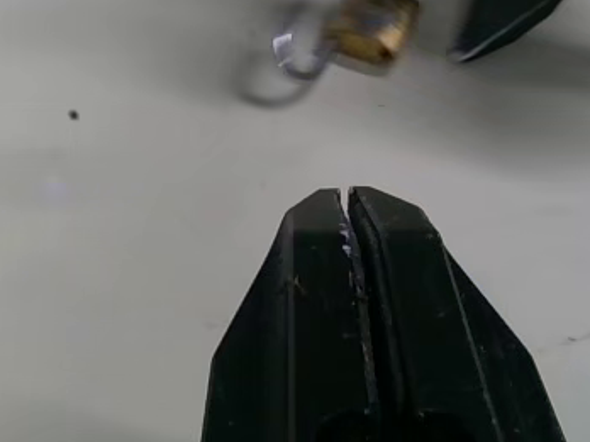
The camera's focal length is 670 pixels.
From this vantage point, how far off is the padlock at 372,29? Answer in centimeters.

18.9 centimeters.

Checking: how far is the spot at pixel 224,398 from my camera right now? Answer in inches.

2.6 inches.

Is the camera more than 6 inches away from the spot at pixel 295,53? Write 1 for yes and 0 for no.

1

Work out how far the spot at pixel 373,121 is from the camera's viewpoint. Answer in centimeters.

18.3 centimeters.

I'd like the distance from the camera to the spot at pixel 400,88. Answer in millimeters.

188 millimeters.

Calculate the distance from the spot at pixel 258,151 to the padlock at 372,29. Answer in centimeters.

5.0 centimeters.

